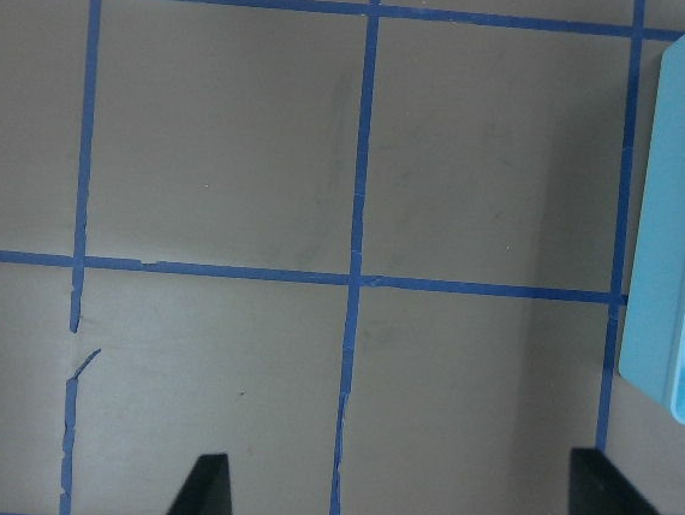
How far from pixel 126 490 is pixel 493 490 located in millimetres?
336

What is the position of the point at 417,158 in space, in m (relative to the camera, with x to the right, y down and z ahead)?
(0.067, -0.089, 0.499)

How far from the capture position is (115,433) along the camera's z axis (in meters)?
0.51

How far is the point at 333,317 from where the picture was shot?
0.51m

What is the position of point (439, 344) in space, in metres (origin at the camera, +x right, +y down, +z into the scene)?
(0.088, 0.079, 0.506)

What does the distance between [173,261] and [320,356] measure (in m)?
0.16

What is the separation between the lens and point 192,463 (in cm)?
51.1

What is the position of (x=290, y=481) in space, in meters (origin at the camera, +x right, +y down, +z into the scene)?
(-0.048, 0.205, 0.511)

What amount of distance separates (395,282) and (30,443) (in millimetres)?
363

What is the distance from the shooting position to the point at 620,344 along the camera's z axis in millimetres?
506

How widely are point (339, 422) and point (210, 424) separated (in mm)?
117

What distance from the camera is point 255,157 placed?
50.0 cm

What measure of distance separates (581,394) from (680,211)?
185 mm

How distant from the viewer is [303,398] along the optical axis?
0.51 m

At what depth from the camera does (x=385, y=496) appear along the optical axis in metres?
0.51

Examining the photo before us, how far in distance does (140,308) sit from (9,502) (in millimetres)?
217

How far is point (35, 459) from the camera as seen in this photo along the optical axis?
20.15 inches

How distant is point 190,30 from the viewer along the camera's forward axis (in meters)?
0.50
